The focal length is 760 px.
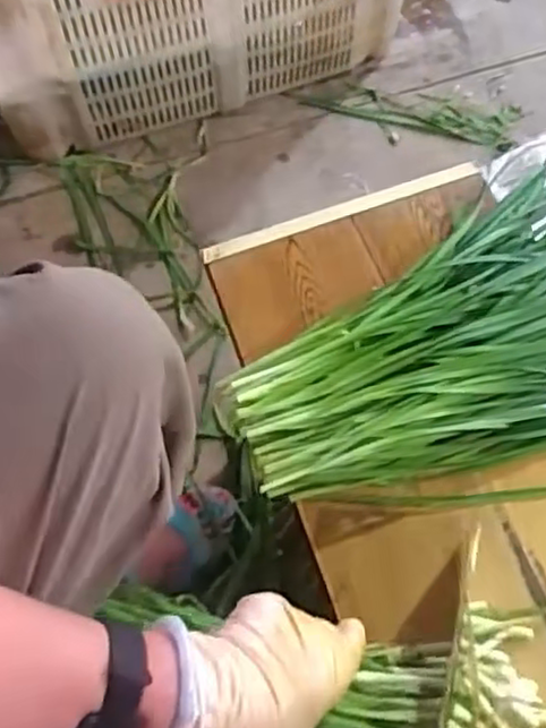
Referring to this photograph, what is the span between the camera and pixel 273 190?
1.114 m

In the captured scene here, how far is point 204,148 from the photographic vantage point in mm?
1123

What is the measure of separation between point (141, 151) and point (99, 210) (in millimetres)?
116

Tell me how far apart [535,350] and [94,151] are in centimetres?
75.1

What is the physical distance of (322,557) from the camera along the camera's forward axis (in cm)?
62.1

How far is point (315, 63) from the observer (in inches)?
44.32

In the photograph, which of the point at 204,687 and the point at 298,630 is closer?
the point at 204,687

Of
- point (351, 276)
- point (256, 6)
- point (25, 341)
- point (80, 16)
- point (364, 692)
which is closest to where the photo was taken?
point (25, 341)

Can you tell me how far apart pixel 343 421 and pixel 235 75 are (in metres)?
0.662

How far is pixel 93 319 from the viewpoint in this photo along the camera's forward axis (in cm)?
43.7

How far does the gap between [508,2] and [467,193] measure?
74.4 centimetres

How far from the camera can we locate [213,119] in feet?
3.800

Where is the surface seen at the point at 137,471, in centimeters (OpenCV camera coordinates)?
(-7.8, 6.0, 48.4)

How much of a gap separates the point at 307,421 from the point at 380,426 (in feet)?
0.188

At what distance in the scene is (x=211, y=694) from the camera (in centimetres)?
46.6

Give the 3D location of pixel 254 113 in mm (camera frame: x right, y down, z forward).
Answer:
(-32, -401, 1176)

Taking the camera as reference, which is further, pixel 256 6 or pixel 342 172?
pixel 342 172

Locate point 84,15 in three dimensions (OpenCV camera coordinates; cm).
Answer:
(-22.5, -41.5, 87.6)

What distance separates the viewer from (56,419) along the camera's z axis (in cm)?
42.8

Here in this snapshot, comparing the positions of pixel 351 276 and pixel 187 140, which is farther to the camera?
pixel 187 140

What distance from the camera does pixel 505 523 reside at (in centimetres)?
62.2

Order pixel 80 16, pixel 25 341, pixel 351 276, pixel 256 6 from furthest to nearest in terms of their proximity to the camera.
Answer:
1. pixel 256 6
2. pixel 80 16
3. pixel 351 276
4. pixel 25 341

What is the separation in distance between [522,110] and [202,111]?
0.515 metres
